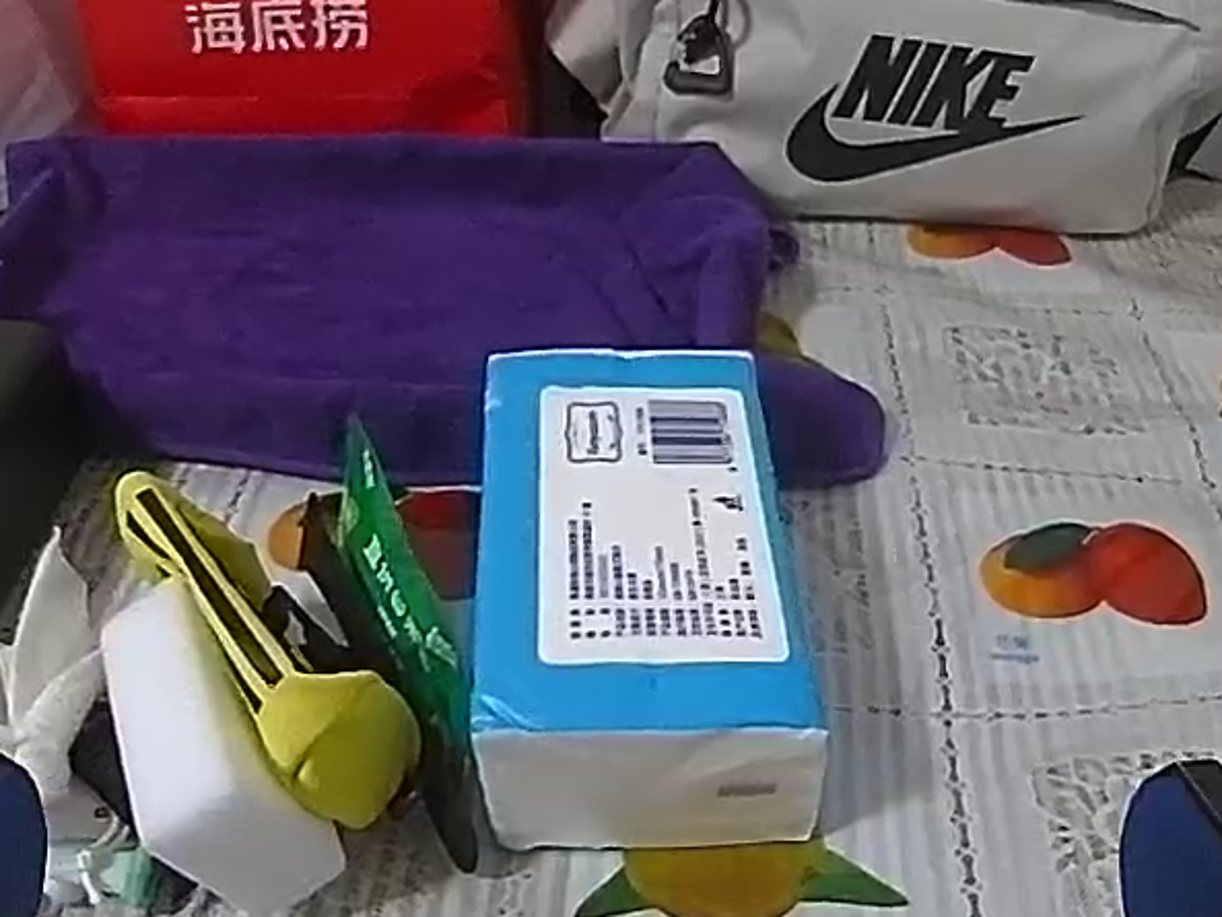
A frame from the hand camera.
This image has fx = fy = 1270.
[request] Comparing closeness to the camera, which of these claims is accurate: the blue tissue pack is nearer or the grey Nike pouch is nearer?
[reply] the blue tissue pack is nearer
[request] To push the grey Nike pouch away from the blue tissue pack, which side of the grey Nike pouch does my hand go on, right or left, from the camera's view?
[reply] left
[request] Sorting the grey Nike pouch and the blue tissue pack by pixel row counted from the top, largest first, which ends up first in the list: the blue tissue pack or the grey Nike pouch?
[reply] the blue tissue pack
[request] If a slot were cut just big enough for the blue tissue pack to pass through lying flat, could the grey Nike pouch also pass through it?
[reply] no
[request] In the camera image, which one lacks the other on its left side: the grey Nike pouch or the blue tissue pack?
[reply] the blue tissue pack
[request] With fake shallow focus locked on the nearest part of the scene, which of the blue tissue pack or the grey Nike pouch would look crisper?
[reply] the blue tissue pack
